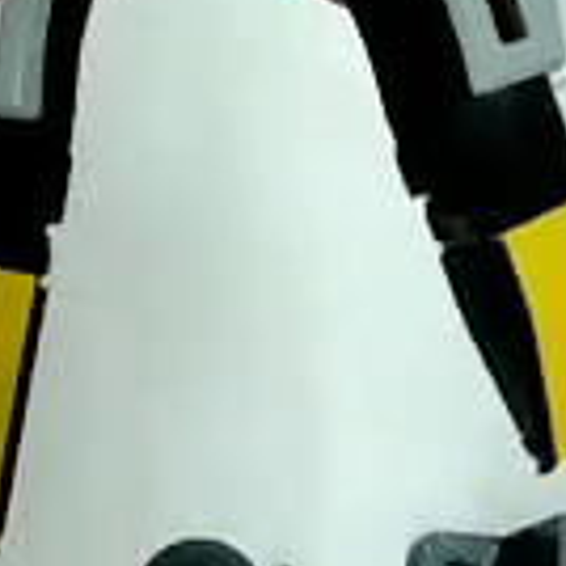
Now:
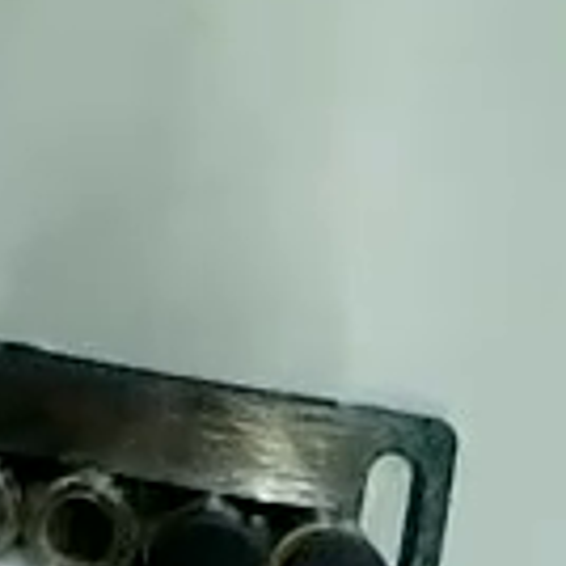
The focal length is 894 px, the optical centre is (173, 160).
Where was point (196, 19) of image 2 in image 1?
hidden
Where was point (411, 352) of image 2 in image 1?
out of view
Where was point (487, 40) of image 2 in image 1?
out of view
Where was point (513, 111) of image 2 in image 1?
out of view
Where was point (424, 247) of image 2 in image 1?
out of view
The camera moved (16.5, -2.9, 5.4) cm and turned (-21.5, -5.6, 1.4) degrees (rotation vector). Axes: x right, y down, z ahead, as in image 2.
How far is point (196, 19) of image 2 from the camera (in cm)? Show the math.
Match in image 1: hidden, so can't triangulate
Depth ≈ 23.8 cm
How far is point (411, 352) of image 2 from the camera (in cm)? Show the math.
Match in image 1: out of view, so can't triangulate
Depth ≈ 21.0 cm
